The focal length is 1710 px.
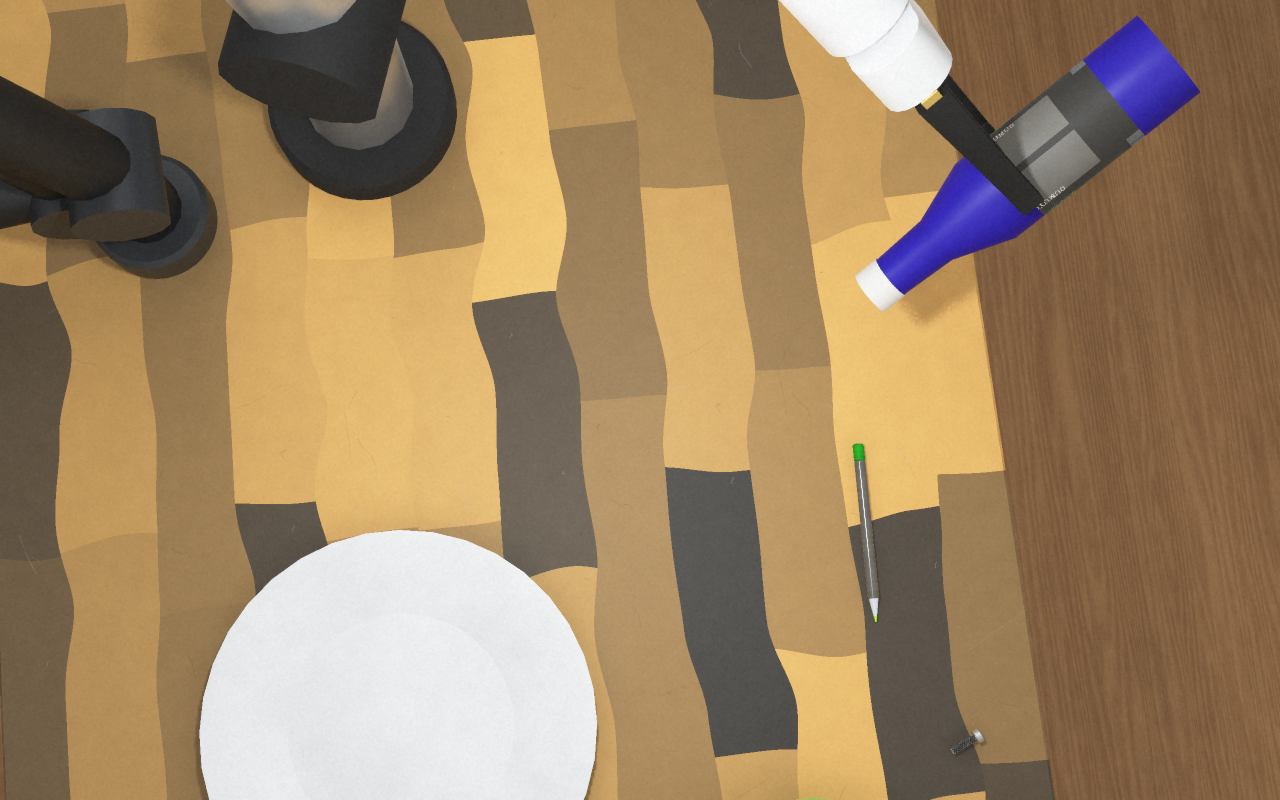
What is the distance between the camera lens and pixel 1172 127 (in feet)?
6.64

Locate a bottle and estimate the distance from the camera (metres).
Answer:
(1044, 154), 1.029 metres

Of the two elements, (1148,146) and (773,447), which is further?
(1148,146)

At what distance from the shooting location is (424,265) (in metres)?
1.21

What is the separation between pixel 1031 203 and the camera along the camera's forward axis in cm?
103.2

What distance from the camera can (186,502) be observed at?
1.18 meters

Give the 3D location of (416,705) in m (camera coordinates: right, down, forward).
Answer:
(-0.150, 0.205, 1.150)

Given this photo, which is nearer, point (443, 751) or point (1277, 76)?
point (443, 751)

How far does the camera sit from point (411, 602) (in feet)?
3.81

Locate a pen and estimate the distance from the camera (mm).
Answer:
(866, 527), 1169 mm

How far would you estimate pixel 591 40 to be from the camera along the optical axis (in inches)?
48.83

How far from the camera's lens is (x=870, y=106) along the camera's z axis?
1.23 m

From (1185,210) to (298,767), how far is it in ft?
4.29

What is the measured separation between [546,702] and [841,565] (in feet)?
0.72

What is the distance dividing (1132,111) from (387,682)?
1.976ft

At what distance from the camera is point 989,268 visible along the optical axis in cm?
199.3

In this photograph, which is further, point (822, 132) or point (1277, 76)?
point (1277, 76)

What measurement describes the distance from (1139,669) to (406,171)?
1.12 m

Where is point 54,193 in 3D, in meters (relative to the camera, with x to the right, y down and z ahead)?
(-0.373, -0.132, 1.092)
